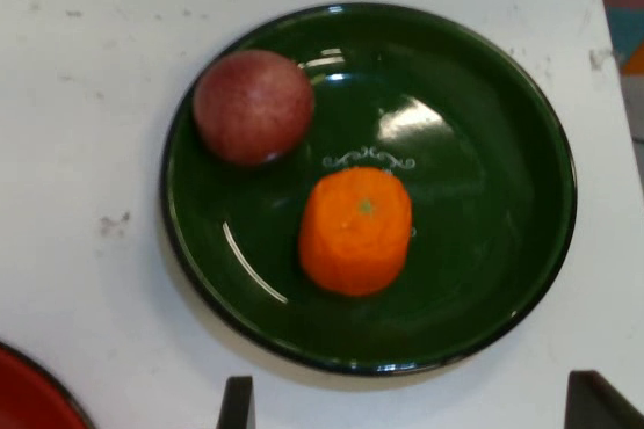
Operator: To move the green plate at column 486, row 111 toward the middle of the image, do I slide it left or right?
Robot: left
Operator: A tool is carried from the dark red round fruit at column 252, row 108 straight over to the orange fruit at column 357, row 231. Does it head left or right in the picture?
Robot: right
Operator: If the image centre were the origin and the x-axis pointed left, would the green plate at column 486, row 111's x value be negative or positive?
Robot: negative
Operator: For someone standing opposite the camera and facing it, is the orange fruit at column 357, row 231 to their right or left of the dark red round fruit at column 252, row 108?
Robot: left
